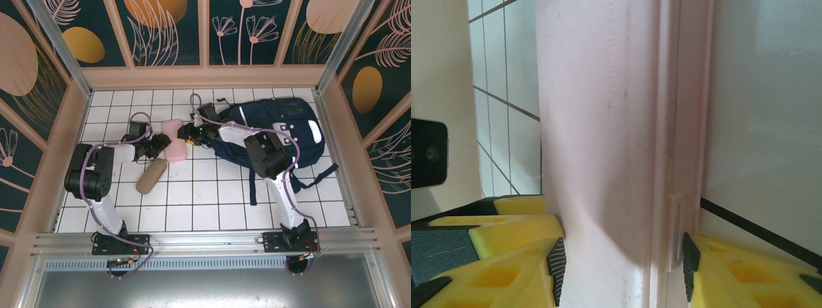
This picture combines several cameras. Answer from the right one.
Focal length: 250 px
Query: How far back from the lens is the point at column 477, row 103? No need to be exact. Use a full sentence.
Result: In this image, the depth of the point at column 477, row 103 is roughly 0.43 m.
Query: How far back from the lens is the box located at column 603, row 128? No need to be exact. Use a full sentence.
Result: In this image, the depth of the box located at column 603, row 128 is roughly 0.10 m.
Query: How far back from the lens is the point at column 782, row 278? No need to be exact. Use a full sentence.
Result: In this image, the depth of the point at column 782, row 278 is roughly 0.06 m.
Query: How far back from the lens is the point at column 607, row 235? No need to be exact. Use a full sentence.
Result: In this image, the depth of the point at column 607, row 235 is roughly 0.10 m.
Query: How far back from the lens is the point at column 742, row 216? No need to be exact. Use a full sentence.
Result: In this image, the depth of the point at column 742, row 216 is roughly 0.09 m.
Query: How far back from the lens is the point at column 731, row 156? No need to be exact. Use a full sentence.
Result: In this image, the depth of the point at column 731, row 156 is roughly 0.09 m.
